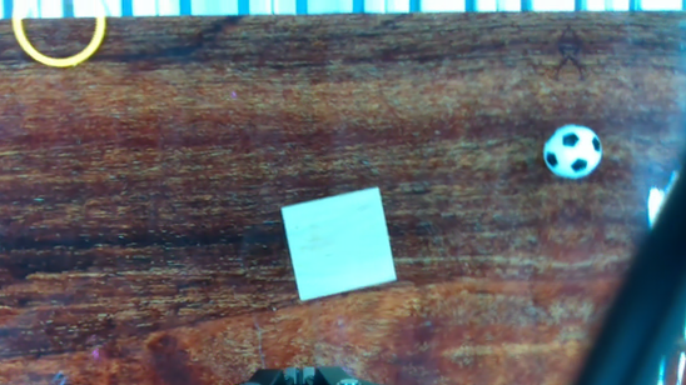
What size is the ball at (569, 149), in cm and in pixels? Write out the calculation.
Actual size ≈ 3.7 cm
Edge pixels: (553, 133), (592, 172)
Size in the image = √((592 − 553)² + (172 − 133)²) = 55 px
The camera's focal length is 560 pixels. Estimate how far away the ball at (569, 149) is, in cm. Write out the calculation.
Distance from the camera = focal length × actual size / size in the image = 560 × 3.7 / 55 = 37.7 cm
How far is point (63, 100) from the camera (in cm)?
39.3
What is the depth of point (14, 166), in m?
0.39
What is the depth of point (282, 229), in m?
0.40
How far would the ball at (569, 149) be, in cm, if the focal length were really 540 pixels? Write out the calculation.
Distance from the camera = focal length × actual size / size in the image = 540 × 3.7 / 55 = 36.3 cm
